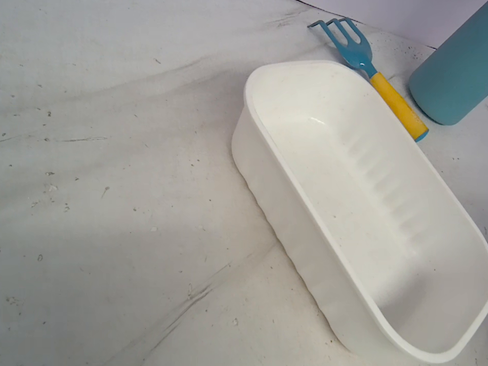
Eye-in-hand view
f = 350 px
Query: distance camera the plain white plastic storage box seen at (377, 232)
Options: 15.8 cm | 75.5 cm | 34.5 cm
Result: 34.5 cm
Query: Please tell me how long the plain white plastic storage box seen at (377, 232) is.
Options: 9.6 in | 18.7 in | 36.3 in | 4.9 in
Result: 9.6 in
